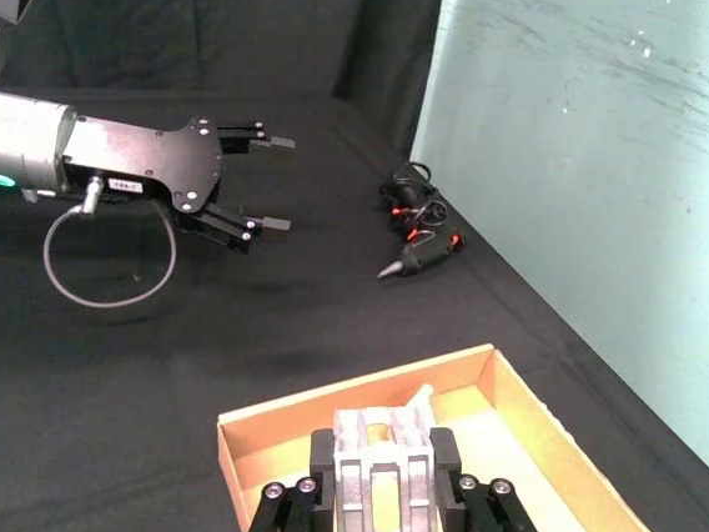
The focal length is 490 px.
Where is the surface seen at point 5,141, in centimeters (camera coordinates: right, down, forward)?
(-20.8, -7.4, 28.8)

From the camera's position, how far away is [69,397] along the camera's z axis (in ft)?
0.999

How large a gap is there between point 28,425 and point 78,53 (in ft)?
2.014

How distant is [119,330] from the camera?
0.353 meters

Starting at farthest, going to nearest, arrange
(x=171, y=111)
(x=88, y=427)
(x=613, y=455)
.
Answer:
(x=171, y=111), (x=613, y=455), (x=88, y=427)

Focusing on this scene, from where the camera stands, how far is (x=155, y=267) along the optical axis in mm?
409

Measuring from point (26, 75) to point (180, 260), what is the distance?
0.495 metres

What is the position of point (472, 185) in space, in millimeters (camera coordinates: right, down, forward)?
(232, -159, 977)

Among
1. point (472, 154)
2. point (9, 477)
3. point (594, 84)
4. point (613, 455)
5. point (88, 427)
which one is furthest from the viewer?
point (472, 154)

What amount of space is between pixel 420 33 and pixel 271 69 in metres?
0.284

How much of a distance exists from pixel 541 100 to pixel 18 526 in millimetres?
830

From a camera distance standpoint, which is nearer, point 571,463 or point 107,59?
point 571,463

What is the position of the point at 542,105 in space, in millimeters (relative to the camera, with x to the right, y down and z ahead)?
(301, -257, 795)

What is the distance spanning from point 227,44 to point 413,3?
33.1 cm

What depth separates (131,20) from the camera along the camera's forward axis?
0.702 m

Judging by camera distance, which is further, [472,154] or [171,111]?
[472,154]

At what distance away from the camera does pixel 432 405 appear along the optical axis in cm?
35.5

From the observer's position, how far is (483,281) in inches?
19.19

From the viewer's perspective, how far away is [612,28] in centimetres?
67.3

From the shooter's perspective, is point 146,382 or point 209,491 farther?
point 146,382

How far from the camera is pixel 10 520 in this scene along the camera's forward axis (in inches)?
9.66

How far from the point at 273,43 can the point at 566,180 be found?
1.683 ft

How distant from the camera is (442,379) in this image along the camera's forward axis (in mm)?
352
